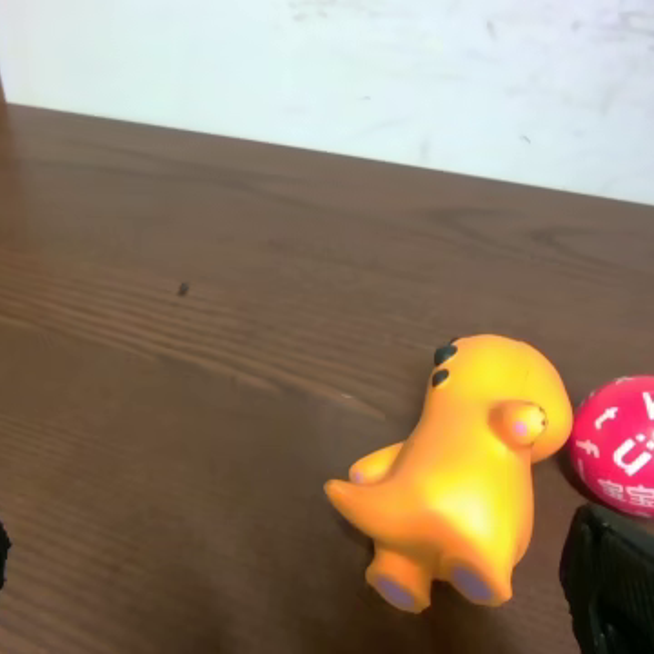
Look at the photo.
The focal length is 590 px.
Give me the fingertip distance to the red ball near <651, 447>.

It measures 8.6 inches.

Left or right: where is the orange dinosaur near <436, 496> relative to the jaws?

Looks like right.

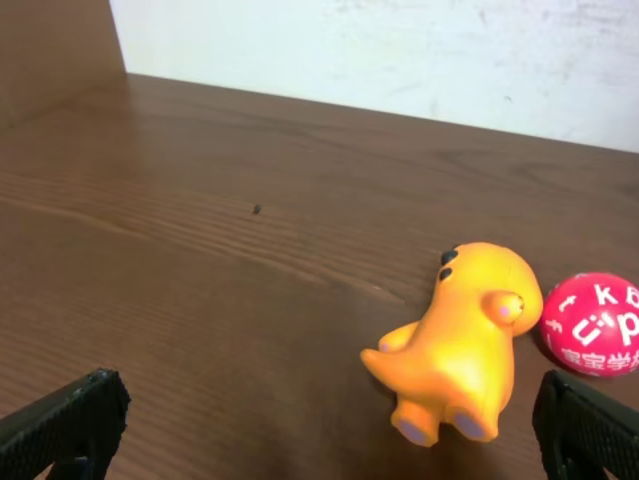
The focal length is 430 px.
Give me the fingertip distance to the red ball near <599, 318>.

It measures 8.6 inches.

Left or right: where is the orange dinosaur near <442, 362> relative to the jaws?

Looks like right.

